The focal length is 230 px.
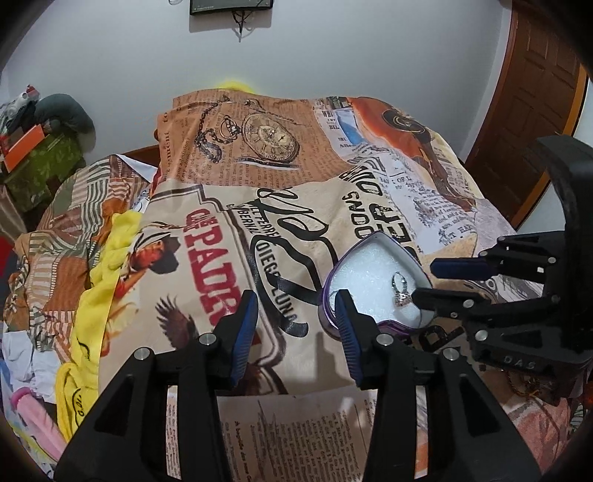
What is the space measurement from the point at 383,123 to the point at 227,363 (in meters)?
0.682

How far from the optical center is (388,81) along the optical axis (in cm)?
113.3

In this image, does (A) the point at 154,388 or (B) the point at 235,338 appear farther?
(B) the point at 235,338

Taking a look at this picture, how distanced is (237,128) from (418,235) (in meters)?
0.370

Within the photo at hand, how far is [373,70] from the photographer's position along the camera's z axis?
3.488ft

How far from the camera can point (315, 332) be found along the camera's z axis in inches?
7.17

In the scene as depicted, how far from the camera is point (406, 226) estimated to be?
10.16 inches

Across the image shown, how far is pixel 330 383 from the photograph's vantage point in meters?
0.151

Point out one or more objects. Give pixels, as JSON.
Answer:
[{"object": "yellow cloth", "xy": [100, 297]}, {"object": "green box", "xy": [40, 167]}, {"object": "wooden door", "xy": [533, 111]}]

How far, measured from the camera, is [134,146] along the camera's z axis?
105.4 cm

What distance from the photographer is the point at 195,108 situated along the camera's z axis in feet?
1.222

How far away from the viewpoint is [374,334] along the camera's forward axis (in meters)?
0.082

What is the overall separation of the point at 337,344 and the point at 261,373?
6.8 centimetres

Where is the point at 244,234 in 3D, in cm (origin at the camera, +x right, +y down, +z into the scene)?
(-5.2, -0.5, 21.9)

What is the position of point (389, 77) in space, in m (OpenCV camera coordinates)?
(0.592, -1.040, 1.105)

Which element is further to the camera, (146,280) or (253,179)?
(253,179)

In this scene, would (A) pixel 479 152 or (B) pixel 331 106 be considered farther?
(A) pixel 479 152

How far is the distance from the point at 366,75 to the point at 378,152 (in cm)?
112.6
